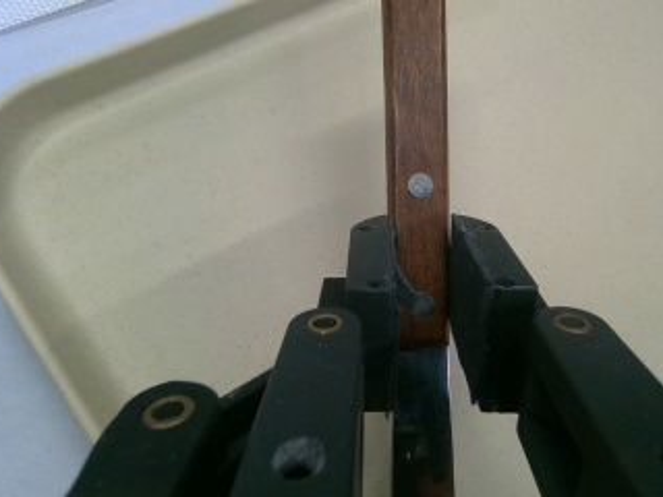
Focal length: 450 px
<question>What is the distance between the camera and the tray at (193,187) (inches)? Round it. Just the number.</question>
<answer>5</answer>
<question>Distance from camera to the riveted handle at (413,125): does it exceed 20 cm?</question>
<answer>no</answer>
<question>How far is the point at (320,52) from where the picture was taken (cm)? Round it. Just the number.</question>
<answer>16</answer>
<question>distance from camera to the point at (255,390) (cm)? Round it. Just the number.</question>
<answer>7</answer>
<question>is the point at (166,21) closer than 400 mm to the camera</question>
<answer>yes</answer>
